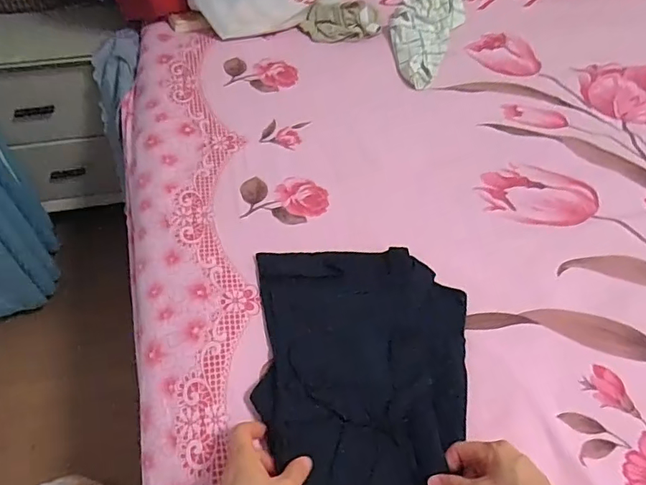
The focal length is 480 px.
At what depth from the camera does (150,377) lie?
1.892 ft

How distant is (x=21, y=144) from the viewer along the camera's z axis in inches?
39.85

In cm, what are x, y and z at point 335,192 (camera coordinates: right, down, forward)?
(1.9, -7.5, 72.7)

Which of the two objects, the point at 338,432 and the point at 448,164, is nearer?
the point at 338,432

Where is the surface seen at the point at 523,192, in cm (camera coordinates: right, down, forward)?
(30.9, -7.7, 74.8)

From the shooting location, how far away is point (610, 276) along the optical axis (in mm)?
672

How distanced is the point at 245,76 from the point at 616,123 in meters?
0.649

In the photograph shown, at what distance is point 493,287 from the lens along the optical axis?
2.164 feet

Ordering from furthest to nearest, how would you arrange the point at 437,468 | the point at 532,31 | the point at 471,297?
the point at 532,31 > the point at 471,297 > the point at 437,468

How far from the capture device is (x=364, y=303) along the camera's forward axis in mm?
614

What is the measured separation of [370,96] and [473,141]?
0.193m

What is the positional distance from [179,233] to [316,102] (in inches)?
13.35

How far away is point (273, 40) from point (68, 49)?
511 millimetres

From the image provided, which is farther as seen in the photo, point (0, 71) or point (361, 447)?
point (0, 71)

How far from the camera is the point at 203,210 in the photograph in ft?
2.272

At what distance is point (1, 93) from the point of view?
0.936m

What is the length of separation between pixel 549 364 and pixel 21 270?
39.97 inches

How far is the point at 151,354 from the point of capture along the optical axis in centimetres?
58.6

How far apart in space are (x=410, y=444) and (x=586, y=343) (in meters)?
0.274

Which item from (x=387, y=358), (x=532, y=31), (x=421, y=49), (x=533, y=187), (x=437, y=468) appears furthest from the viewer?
(x=532, y=31)

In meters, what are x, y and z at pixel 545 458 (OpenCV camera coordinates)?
(0.242, 0.235, 0.529)

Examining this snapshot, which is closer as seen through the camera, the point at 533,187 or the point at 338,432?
the point at 338,432

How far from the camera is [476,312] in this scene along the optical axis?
2.071ft
